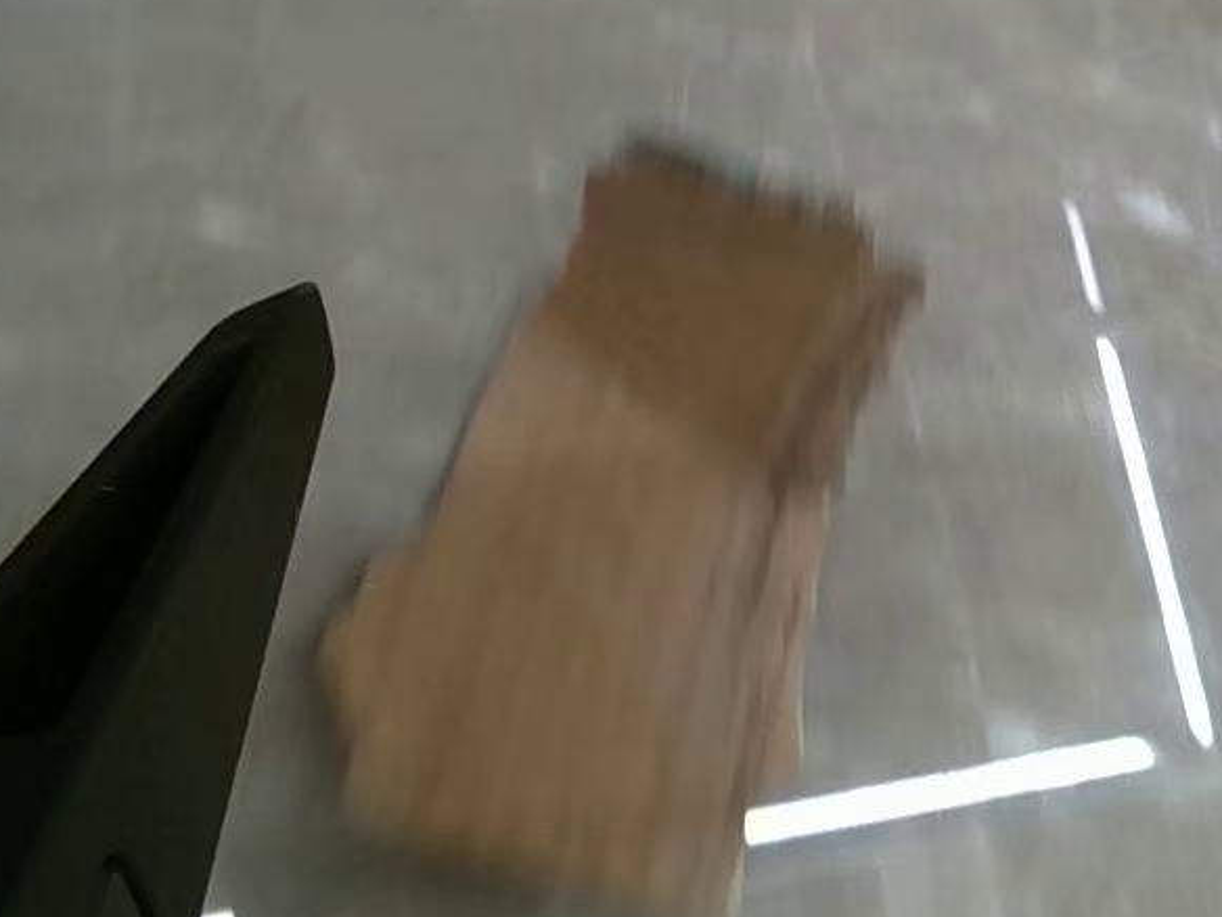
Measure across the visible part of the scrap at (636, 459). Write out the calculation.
Real span ≈ 12.3 cm
Endpoints: (497, 877), (732, 174)
Span in the image = √((732 − 497)² + (877 − 174)²) = 741 px
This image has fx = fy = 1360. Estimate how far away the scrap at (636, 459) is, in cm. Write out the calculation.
Distance = focal length × real span / span in the image = 1360 × 12.3 / 741 = 22.6 cm
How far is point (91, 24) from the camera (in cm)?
22.3
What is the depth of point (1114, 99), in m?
0.268
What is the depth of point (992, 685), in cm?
22.6
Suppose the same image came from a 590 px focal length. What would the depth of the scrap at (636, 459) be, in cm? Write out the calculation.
Distance = focal length × real span / span in the image = 590 × 12.3 / 741 = 9.8 cm
